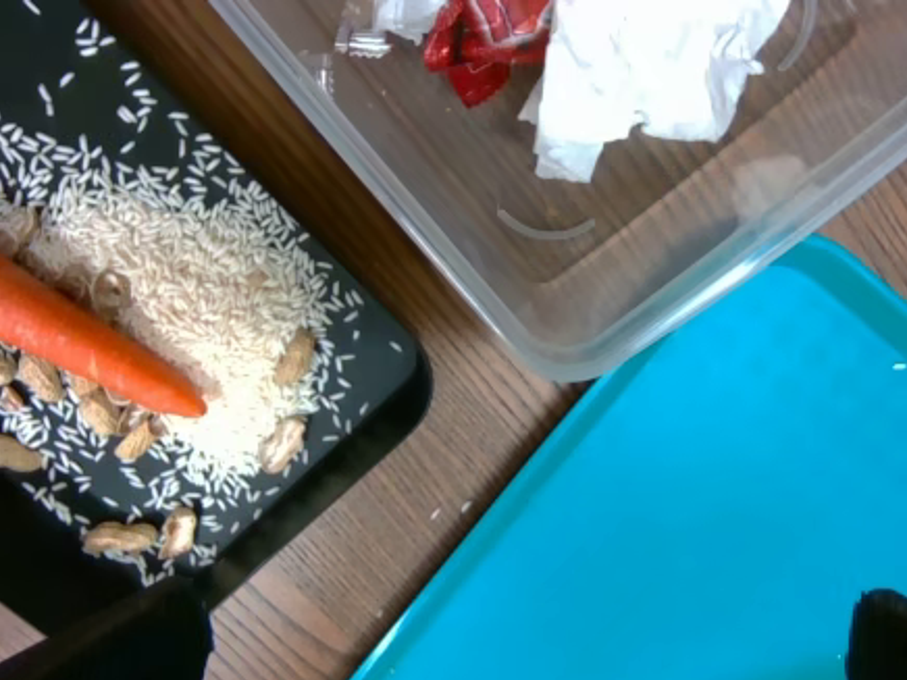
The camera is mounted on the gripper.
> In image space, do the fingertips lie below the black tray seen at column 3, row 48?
Yes
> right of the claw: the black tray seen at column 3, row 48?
No
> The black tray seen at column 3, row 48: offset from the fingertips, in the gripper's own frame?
Left: 18.7 cm, up: 7.2 cm, forward: 19.3 cm
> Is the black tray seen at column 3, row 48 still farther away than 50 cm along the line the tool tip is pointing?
No
